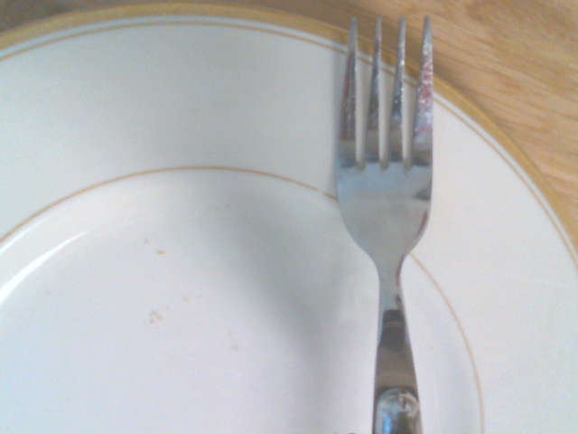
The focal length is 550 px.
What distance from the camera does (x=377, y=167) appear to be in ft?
0.521

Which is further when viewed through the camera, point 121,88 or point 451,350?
point 451,350

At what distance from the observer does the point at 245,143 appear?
0.155 m

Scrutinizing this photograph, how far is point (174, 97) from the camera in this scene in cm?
14.7

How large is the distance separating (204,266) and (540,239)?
103mm

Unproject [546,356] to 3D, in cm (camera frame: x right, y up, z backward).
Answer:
(8.1, -4.4, -17.4)

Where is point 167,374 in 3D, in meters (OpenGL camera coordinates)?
(-0.036, -0.047, -0.164)

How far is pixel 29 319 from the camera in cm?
15.8

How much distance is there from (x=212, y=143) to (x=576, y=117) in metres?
0.122

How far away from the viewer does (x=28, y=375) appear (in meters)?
0.159

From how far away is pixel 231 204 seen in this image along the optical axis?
0.533 ft

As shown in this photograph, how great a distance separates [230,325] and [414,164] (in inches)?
2.87

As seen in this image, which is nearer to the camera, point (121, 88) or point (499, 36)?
point (121, 88)

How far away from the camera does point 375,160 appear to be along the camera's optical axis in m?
0.159

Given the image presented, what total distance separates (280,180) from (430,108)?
48 millimetres

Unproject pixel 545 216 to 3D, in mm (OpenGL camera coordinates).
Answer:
(78, 1, -169)

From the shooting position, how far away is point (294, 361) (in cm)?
17.0

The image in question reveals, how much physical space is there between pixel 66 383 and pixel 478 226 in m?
0.131

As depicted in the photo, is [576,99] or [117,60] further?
[576,99]

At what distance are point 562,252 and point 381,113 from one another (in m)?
0.072

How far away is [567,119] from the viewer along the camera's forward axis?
184 millimetres
